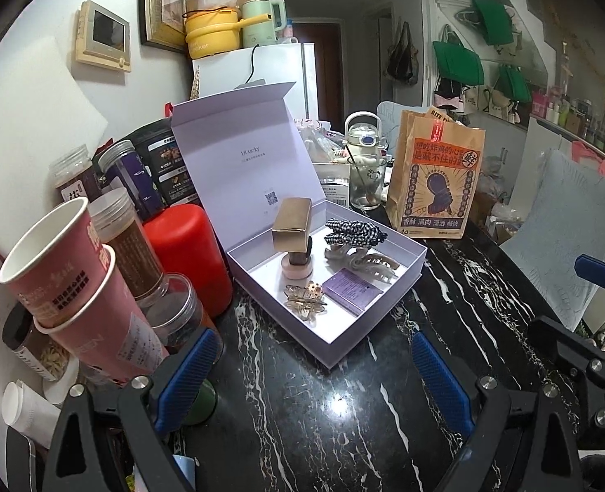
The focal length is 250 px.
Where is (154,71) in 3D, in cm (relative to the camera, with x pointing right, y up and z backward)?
(-49.6, 58.5, -58.3)

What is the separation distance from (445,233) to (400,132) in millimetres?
216

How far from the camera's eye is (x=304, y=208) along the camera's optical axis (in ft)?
1.233

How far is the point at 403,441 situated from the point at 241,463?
6.97 inches

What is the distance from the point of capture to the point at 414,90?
1.769m

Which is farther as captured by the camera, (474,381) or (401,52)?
(401,52)

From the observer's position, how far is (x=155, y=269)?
0.234 metres

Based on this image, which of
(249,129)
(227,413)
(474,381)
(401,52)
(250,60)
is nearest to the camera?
(474,381)

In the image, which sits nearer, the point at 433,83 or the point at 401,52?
the point at 433,83

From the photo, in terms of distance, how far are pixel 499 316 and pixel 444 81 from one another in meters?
2.001

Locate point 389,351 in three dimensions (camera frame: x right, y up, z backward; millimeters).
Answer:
(111, -135, -290)

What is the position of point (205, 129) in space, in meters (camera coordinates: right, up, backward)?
(-0.158, 0.189, -0.358)

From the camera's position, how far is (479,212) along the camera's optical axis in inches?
61.50

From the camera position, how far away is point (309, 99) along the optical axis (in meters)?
0.980

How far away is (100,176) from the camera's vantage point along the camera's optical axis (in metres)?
0.260

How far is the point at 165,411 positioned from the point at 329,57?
165.46 inches

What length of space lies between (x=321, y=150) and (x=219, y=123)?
0.272m

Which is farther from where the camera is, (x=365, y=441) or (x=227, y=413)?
(x=227, y=413)

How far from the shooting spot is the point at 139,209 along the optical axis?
28.5 centimetres

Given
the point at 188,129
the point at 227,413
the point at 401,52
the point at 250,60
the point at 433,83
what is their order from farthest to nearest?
1. the point at 401,52
2. the point at 433,83
3. the point at 250,60
4. the point at 188,129
5. the point at 227,413

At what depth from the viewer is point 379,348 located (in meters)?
0.295

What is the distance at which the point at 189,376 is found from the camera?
81mm

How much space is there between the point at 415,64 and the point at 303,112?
4.894 ft
